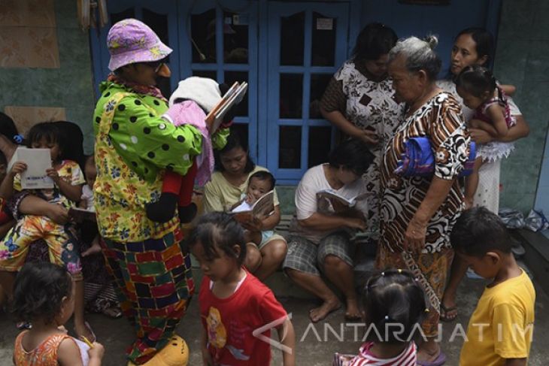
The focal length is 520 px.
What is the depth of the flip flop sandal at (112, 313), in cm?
350.0
